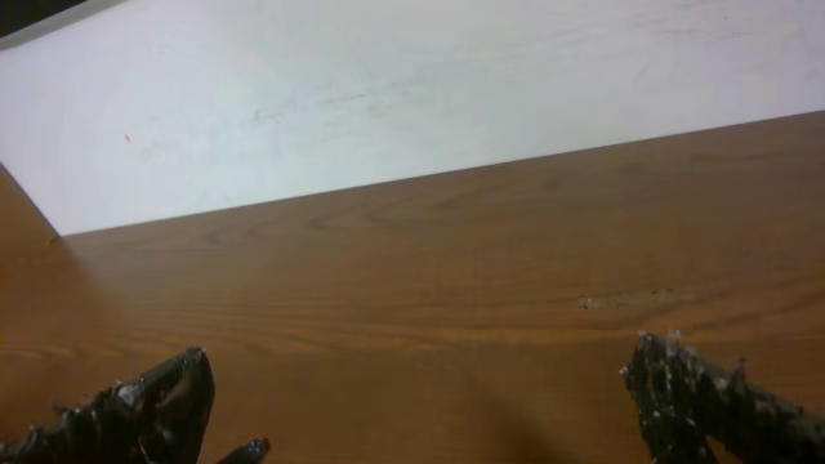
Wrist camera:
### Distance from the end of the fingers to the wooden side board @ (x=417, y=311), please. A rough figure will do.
0.28 meters

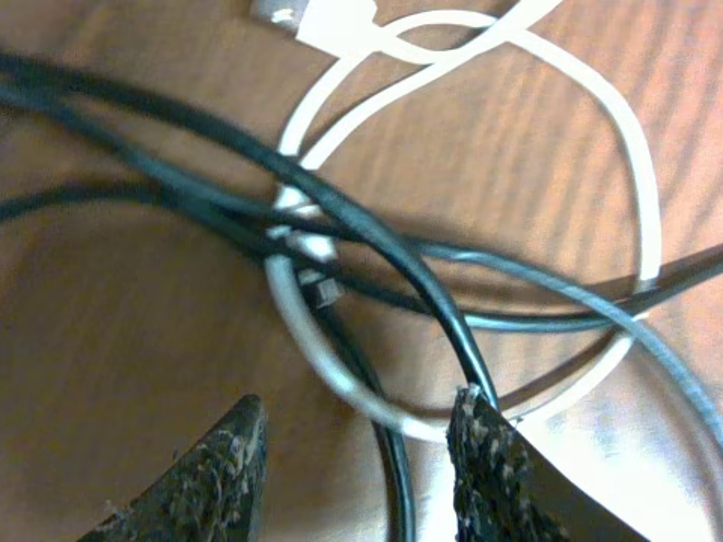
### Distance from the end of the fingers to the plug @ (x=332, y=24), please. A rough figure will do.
0.11 meters

